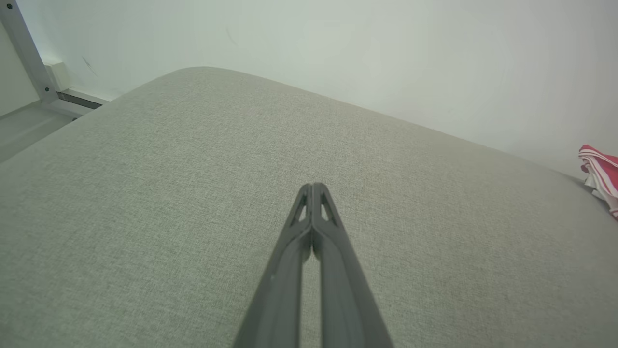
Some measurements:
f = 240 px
How far away does point [204, 298] sit from the point where this was shot (centimeters)?
Answer: 16.8 centimeters.
Point [144, 154] vs point [389, 306]: is the first one nearer the camera?
Answer: Nope.
Determine whether point [389, 106] or point [99, 135] is closer to the camera.
Answer: Point [99, 135].
camera to point [387, 149] distance pls
Use centimeters.
Answer: 34.1 centimeters.
I'm wondering how far point [144, 154] is from point [488, 128]. Use centimeters.
Answer: 76.7 centimeters.
